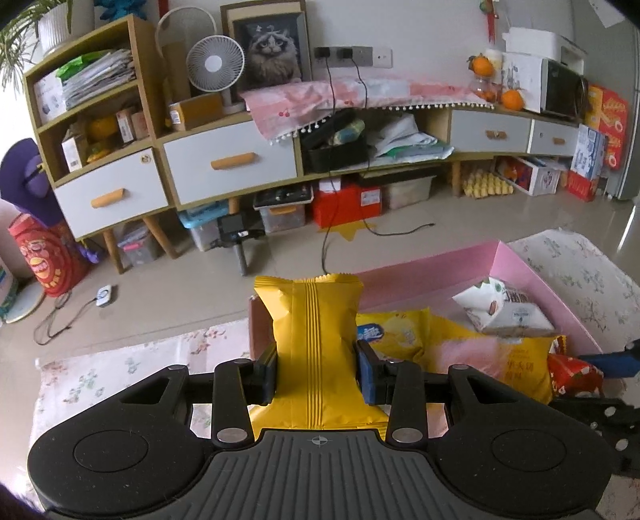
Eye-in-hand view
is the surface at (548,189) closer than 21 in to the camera no
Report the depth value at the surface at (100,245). approx. 84.6 cm
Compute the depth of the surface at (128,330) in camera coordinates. approx. 69.9 cm
